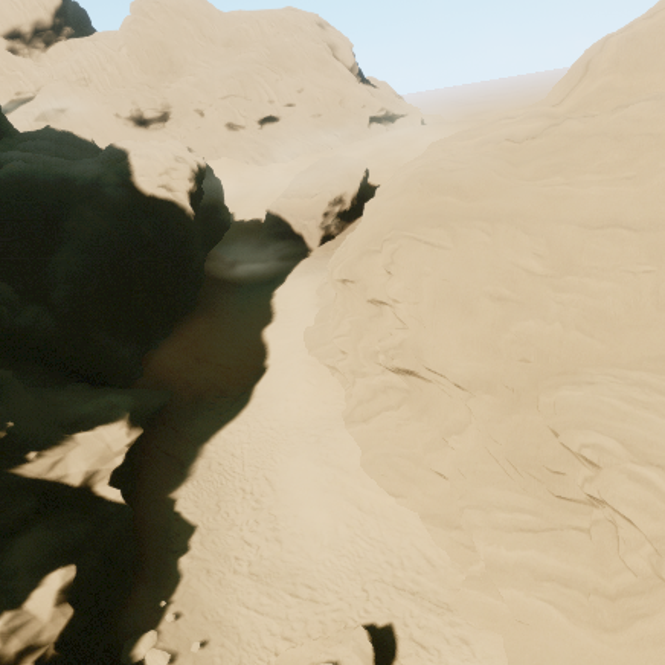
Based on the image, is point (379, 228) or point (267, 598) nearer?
point (267, 598)

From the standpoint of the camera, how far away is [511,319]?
14860 mm

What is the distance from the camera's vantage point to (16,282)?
28945 mm

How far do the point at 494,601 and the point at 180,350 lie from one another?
22040 mm

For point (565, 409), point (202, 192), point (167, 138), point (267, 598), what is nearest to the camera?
point (565, 409)

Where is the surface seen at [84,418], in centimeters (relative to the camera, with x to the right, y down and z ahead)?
(-1055, 364, 2094)

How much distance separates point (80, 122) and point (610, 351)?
73848 mm

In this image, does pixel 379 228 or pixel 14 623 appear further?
pixel 379 228

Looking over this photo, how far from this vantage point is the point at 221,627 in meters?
15.9

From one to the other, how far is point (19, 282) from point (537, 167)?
28.7 metres

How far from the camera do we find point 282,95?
64.5 m

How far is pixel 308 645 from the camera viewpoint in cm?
1399

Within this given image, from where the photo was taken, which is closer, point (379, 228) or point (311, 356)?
point (379, 228)

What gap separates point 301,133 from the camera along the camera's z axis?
6369 cm

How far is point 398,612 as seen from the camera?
600 inches

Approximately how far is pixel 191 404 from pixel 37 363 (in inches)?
343

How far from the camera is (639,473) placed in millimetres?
11206

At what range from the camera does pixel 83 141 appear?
151ft

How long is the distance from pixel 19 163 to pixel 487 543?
34004 mm

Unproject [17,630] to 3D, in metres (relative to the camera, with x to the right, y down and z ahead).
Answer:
(-8.23, 7.77, 13.04)

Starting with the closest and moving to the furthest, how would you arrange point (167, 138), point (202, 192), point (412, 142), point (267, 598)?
point (267, 598) → point (202, 192) → point (412, 142) → point (167, 138)

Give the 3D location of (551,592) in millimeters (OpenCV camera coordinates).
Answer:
(5651, 6693, 12809)

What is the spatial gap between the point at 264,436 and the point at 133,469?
5.95m
